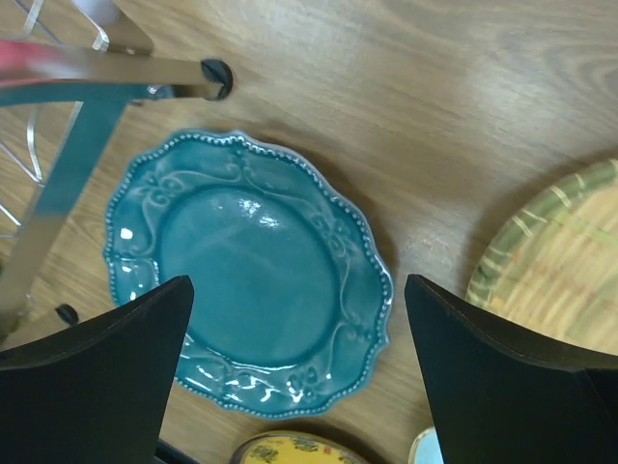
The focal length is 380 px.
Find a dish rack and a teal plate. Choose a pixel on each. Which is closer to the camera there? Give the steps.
Dish rack: pixel (106, 76), depth ~ 14.5 cm
Teal plate: pixel (230, 210), depth ~ 24.1 cm
Depths: 14.5 < 24.1
Closer to the camera: dish rack
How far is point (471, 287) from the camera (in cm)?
19.4
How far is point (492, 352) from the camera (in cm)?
7.6
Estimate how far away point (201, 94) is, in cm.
20.3
